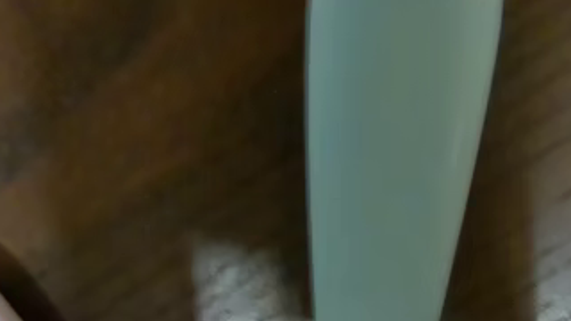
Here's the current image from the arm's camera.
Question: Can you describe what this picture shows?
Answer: A blurry close-up shows a smooth, pale green, tapering object over a dark brown, wood-like surface with some bright reflections.

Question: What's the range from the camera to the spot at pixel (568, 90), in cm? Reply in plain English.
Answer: The spot at pixel (568, 90) has a depth from the camera of 7.4 cm.

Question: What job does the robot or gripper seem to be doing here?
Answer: It seems to be close to a smooth pale green object over a brown surface, but the exact task isn't clear.

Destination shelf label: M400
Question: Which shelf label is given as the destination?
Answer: Shelf M400

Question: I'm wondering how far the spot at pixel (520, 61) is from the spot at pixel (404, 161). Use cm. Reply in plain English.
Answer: The actual distance between the spot at pixel (404, 161) and the spot at pixel (520, 61) is close to 2.0 cm.

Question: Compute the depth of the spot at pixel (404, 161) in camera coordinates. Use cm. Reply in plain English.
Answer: The distance from the camera to the spot at pixel (404, 161) comes out to 7.5 cm.

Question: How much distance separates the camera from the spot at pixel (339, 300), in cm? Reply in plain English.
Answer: The range from the camera to the spot at pixel (339, 300) is 8.3 cm.

